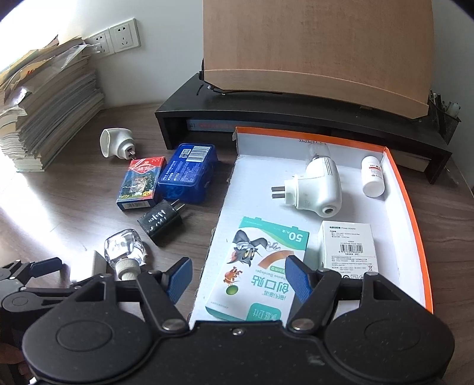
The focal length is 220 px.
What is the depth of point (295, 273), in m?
0.111
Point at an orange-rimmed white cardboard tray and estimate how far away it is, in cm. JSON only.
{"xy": [410, 219], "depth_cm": 19.3}
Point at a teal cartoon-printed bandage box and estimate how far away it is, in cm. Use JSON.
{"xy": [261, 266], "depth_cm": 18.9}
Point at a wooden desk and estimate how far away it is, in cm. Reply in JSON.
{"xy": [68, 189], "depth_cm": 32.6}
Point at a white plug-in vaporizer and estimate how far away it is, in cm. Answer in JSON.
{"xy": [317, 188], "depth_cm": 22.5}
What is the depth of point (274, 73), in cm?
28.1
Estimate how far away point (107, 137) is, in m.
0.326
